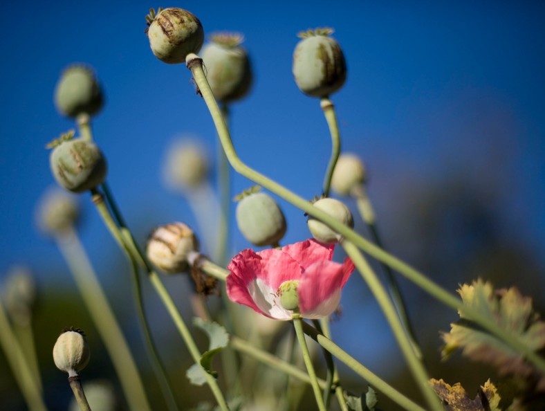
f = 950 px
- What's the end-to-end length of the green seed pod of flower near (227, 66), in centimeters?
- about 5.3cm
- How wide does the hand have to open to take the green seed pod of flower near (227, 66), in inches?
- about 1.3in
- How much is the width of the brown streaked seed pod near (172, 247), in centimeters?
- about 3.5cm
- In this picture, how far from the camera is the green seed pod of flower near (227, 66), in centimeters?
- about 73.7cm
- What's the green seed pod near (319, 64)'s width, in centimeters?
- about 3.5cm
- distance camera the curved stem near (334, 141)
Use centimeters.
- about 61.7cm
